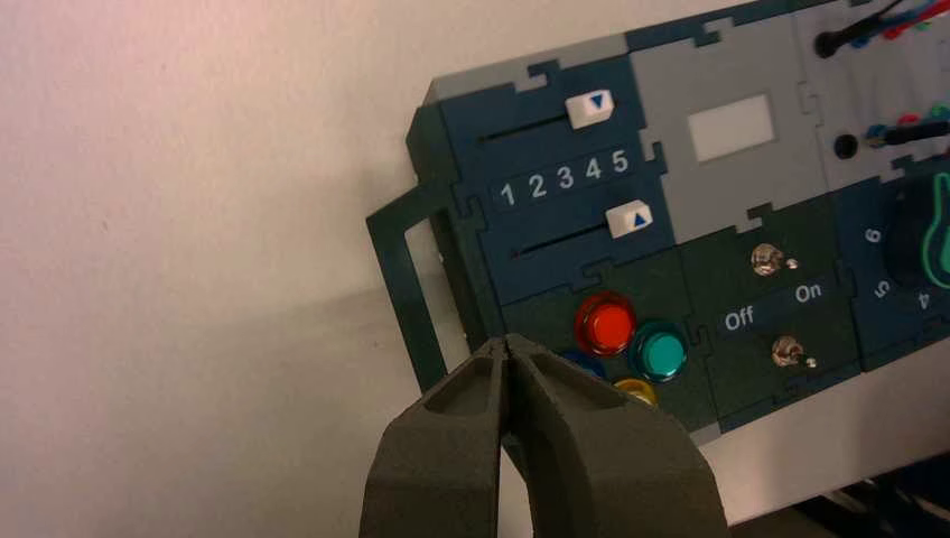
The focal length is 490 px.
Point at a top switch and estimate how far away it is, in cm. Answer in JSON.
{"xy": [592, 105], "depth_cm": 23.4}
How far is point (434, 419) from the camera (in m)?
0.09
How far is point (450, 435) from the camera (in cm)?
8.0
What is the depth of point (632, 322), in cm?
24.5
